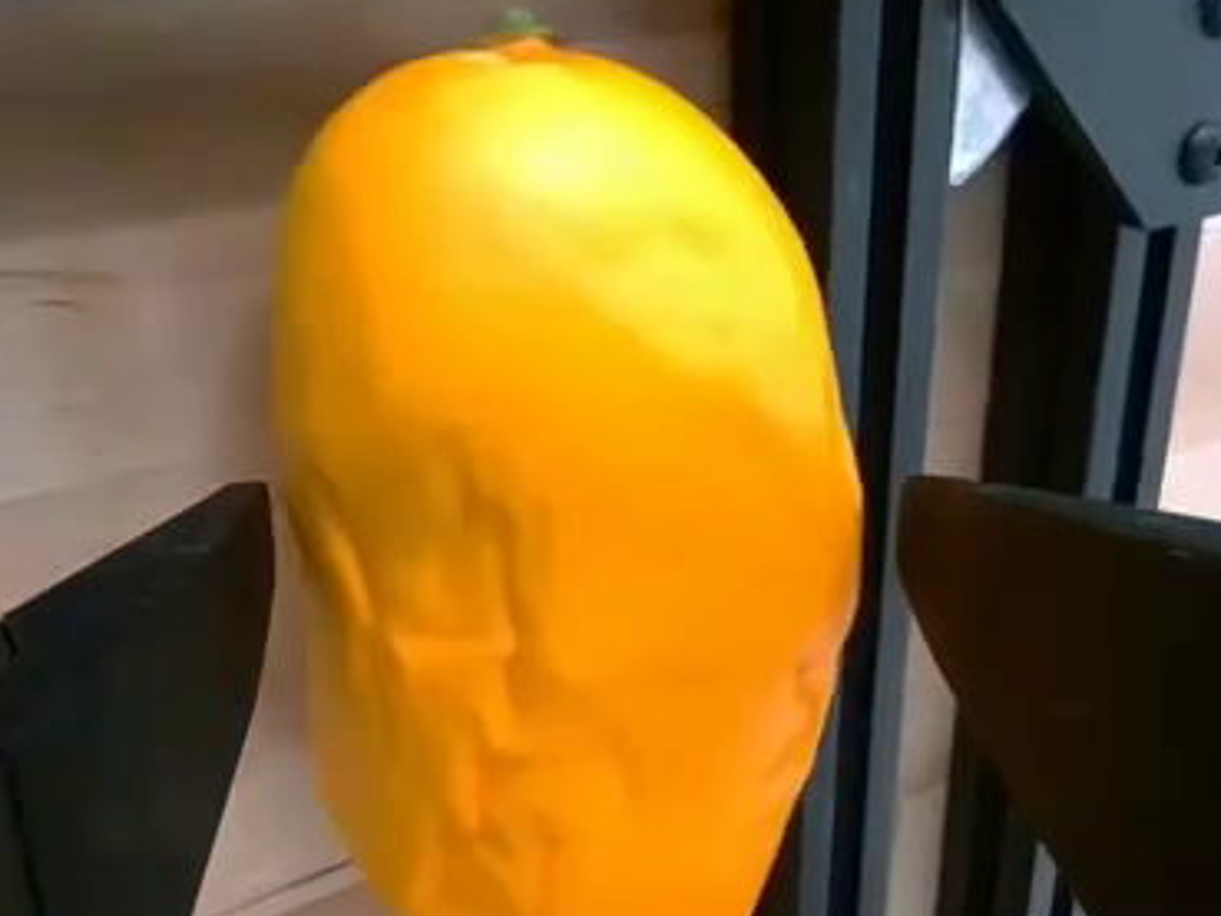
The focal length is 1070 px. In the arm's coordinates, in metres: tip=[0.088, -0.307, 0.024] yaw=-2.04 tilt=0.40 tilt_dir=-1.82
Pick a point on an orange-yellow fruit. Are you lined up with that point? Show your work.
Orange-yellow fruit: at (554, 471)
Spot straight below the gripper: (597, 516)
Error right in the picture ≈ -0.010 m
Error up in the picture ≈ 0.011 m
Picture right, in the arm's axes = (cos(yaw), sin(yaw)) = (cos(-2.04), sin(-2.04)) = (-0.452, -0.892)
Picture up, in the arm's axes = (-sin(yaw), cos(yaw)) = (0.892, -0.452)
Move = error right × picture right + error up × picture up = -0.010 × (-0.452, -0.892) + 0.011 × (0.892, -0.452) = (0.014, 0.004) m
Target = tip + move = (0.088, -0.307) + (0.014, 0.004) = (0.102, -0.303) m
Distance to move = √(0.014² + 0.004²) = 0.015 m
Lined up (within 0.02 m)? 0.015 < 0.02, so yes
